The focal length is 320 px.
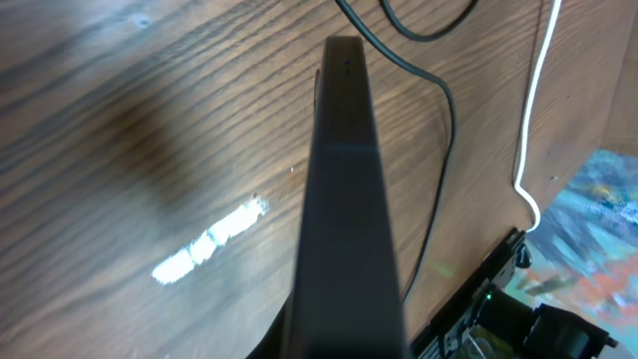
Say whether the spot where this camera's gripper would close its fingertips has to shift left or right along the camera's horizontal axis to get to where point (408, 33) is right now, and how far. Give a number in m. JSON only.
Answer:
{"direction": "right", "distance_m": 0.070}

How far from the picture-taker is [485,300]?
478 mm

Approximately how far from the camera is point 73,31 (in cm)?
13.6

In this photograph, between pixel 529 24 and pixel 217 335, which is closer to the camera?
pixel 217 335

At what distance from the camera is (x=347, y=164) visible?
6.9 cm

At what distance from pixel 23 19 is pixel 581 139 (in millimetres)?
837

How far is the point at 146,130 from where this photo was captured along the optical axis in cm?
16.5

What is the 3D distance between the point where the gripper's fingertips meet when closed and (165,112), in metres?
0.128

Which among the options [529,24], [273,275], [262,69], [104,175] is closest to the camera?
[104,175]

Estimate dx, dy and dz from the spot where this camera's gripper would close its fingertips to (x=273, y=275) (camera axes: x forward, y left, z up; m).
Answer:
(0.159, 0.035, -0.041)

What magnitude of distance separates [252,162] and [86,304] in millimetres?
121

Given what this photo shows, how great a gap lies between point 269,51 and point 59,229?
0.475 feet

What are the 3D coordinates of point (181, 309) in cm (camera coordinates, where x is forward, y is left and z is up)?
(21.3, 9.1, -8.6)

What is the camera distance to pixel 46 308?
164 millimetres

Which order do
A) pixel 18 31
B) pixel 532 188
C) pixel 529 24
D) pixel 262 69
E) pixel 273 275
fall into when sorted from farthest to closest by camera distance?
pixel 532 188, pixel 529 24, pixel 273 275, pixel 262 69, pixel 18 31

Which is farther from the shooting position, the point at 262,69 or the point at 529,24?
the point at 529,24

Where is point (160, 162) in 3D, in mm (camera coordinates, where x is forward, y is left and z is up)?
(175, 86, 10)

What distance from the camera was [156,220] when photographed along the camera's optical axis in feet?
0.602

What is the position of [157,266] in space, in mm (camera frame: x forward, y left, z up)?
(193, 97, -52)

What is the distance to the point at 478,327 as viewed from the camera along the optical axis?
0.481 m

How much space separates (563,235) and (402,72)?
1017mm

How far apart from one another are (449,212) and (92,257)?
0.364 m

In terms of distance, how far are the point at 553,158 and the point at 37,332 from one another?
71.7 centimetres

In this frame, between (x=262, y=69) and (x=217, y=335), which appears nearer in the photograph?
(x=262, y=69)

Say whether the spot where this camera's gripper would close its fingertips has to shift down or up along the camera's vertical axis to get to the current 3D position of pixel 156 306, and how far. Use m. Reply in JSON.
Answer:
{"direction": "down", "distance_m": 0.045}

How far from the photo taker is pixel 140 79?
15.7cm

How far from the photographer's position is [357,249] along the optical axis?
0.055 metres
